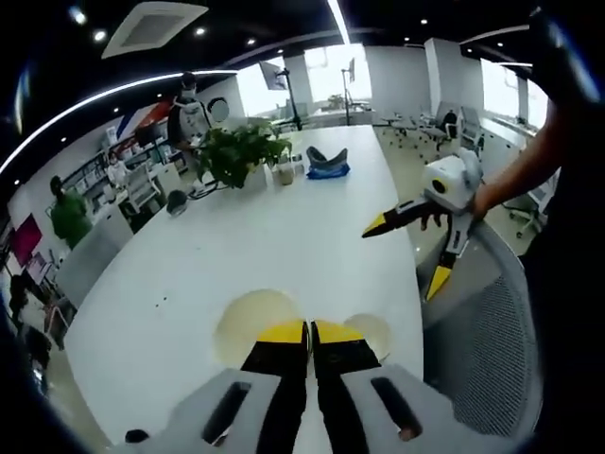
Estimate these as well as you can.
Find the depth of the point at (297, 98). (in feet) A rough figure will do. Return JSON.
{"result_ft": 14}

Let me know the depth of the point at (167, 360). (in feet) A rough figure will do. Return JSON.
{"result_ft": 1}

